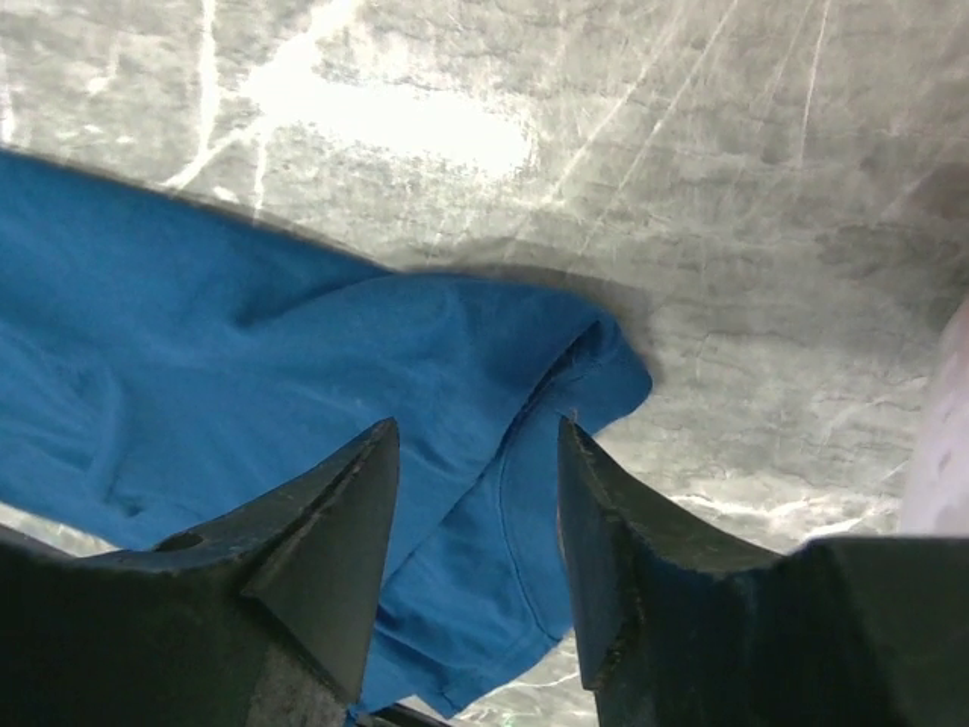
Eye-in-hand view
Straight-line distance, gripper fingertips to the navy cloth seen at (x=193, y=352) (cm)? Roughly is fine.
Distance is 15 centimetres.
